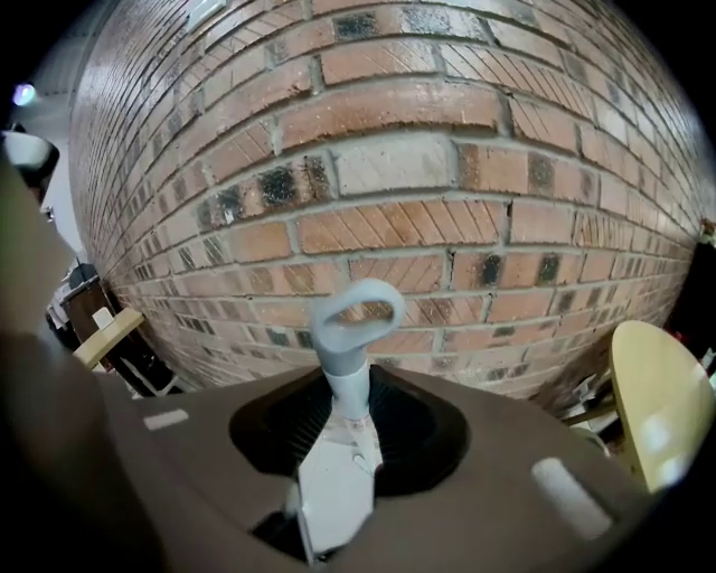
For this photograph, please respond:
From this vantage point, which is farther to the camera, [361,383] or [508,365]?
[508,365]

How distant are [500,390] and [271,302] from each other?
1.721 ft

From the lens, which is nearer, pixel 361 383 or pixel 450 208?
pixel 361 383

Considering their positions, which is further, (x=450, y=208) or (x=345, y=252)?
(x=345, y=252)

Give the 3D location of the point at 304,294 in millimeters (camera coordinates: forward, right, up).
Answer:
(237, -77, -15)

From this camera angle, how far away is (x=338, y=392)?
0.092 m

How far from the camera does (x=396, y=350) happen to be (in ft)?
0.865

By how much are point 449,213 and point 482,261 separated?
73 mm

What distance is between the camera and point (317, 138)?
13.8 cm

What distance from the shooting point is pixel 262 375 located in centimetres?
39.5

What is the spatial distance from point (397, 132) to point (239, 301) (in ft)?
1.113

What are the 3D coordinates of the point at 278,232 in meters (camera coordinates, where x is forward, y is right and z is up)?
(0.196, -0.101, 0.065)

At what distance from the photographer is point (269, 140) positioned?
0.465ft

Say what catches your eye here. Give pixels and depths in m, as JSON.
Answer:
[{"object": "brick wall", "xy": [425, 168], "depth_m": 0.140}]

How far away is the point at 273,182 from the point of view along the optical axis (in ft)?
0.545

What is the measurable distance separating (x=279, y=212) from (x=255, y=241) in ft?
0.191

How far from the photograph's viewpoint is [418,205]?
15.9cm

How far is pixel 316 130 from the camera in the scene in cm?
13.4
